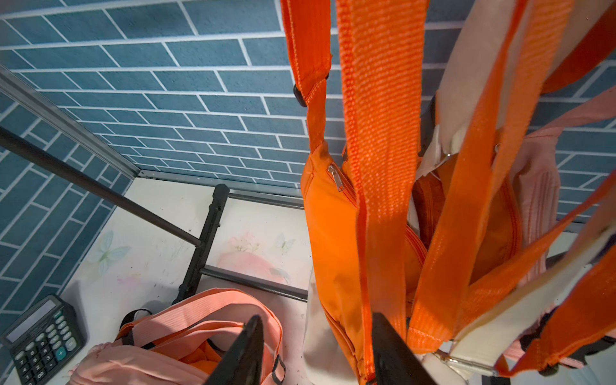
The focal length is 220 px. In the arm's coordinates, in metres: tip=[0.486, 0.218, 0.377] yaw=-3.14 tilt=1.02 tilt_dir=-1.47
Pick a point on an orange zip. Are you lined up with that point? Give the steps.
Orange zip: at (343, 185)
Spot straight below the gripper: (337, 336)
Error right in the picture ≈ 0.021 m
Error up in the picture ≈ 0.159 m
Picture right, in the arm's axes = (cos(yaw), sin(yaw)) = (cos(-3.14), sin(-3.14)) = (-1.000, -0.002)
Picture up, in the arm's axes = (-sin(yaw), cos(yaw)) = (0.002, -1.000)
Move = error right · picture right + error up · picture up = 0.021 · (-1.000, -0.002) + 0.159 · (0.002, -1.000) = (-0.021, -0.159) m
Goal = tip + move = (0.486, 0.218) + (-0.021, -0.159) = (0.465, 0.059) m
Length of the move = √((-0.021)² + (-0.159)²) = 0.160 m
Lined up (within 0.02 m)? 0.160 ≥ 0.02, so no
